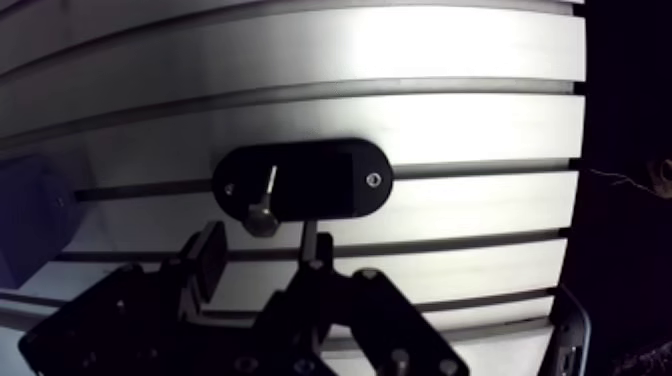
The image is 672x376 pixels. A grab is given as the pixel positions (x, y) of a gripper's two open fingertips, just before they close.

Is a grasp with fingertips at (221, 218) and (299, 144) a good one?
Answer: Yes

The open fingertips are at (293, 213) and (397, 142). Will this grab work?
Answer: No

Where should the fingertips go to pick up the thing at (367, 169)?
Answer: [[325, 119], [342, 236]]

